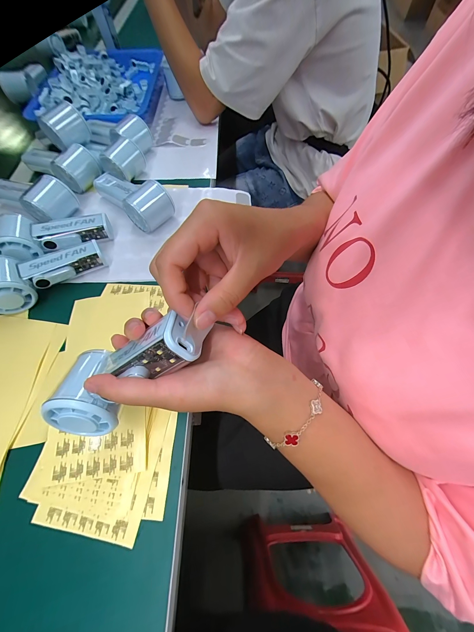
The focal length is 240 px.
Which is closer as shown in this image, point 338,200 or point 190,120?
point 338,200

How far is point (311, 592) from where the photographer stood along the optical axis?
0.702 metres

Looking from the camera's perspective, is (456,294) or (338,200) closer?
(456,294)

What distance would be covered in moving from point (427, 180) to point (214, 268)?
16.0 centimetres

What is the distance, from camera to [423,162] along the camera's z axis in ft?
0.536

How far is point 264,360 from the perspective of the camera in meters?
0.170

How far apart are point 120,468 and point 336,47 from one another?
2.419 ft

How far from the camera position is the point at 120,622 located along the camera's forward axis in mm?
202

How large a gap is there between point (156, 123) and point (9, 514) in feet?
2.271

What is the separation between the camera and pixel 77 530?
228 mm

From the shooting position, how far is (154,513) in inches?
9.12

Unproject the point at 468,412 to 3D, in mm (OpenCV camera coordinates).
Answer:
(131, 54, 134)

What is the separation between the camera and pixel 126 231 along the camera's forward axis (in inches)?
15.19

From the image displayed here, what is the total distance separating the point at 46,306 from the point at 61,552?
28.7 cm

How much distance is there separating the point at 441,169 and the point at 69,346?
1.344 feet

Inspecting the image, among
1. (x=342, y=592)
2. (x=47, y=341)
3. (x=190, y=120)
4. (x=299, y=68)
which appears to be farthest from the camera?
(x=342, y=592)

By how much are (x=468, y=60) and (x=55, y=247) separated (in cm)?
46.8

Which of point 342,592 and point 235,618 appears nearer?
point 235,618

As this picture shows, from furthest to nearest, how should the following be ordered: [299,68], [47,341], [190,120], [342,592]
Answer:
[342,592]
[190,120]
[299,68]
[47,341]

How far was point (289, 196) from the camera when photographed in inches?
27.05

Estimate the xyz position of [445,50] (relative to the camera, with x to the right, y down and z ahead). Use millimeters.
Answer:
(139, -178, 158)

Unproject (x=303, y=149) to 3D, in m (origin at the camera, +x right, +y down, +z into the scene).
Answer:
(0.175, -0.444, 0.628)

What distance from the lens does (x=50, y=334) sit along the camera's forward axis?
0.313 m
